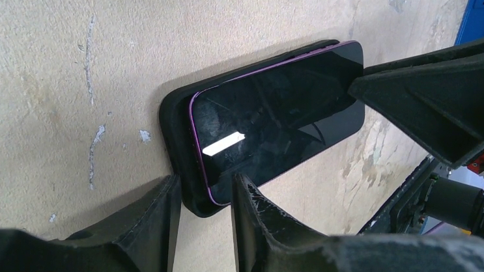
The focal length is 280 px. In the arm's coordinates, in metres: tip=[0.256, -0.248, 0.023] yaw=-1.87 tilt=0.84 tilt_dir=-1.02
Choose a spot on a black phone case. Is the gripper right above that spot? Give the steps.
Black phone case: at (174, 120)
Where the gripper would land: (203, 177)
Gap right in the picture ≈ -0.014 m
Gap up in the picture ≈ 0.032 m
Picture right, in the arm's axes = (cos(yaw), sin(yaw)) = (cos(-1.87), sin(-1.87)) = (-0.295, -0.956)
Picture up, in the arm's axes = (-sin(yaw), cos(yaw)) = (0.956, -0.295)
Move = gap right × picture right + gap up × picture up = -0.014 × (-0.295, -0.956) + 0.032 × (0.956, -0.295) = (0.035, 0.004) m
Target = tip + move = (0.256, -0.248) + (0.035, 0.004) = (0.291, -0.244) m
Distance to move = √(0.035² + 0.004²) = 0.035 m
Lined up (within 0.02 m)? 0.035 ≥ 0.02, so no
